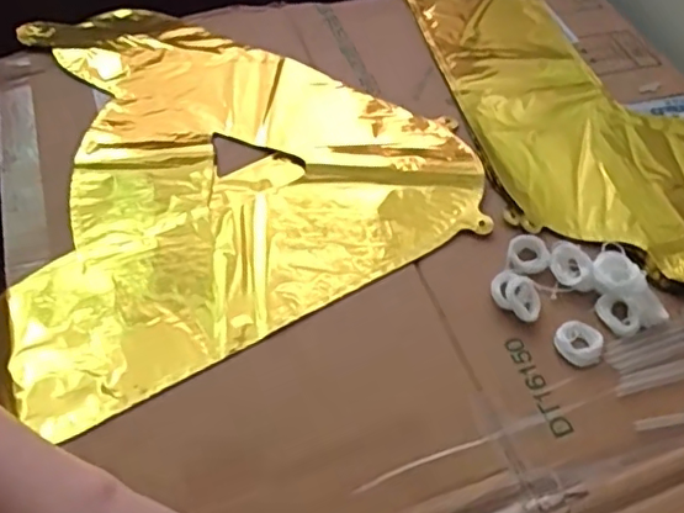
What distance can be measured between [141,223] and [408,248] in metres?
0.18

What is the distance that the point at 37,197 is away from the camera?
22.11 inches

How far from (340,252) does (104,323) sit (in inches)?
6.05

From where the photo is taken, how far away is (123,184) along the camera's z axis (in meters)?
0.50

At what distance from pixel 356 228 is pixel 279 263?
0.191 ft

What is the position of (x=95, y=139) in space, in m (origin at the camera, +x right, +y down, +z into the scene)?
(-0.183, -0.087, 0.519)

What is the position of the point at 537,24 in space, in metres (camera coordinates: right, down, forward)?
(0.190, -0.226, 0.665)

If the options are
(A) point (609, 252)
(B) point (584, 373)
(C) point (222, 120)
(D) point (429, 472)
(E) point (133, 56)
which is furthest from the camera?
(E) point (133, 56)

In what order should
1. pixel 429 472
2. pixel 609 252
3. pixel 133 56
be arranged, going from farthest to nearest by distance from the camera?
pixel 133 56
pixel 609 252
pixel 429 472

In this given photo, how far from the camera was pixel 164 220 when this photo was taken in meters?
0.48

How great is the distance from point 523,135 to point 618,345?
19.3cm

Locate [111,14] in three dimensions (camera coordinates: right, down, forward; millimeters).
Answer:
(-210, -221, 629)

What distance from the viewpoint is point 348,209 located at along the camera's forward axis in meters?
0.49

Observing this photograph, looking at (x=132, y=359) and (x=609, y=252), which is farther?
(x=609, y=252)

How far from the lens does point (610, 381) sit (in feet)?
1.39

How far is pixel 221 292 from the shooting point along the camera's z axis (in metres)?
0.45

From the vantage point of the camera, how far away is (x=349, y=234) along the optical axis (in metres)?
0.48

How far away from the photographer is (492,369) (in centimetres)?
42.6

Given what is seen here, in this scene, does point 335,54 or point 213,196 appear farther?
point 335,54

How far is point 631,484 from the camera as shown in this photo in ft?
1.28

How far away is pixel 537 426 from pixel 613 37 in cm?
42.3

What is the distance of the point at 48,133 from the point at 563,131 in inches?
16.29

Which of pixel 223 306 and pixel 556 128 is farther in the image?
pixel 556 128
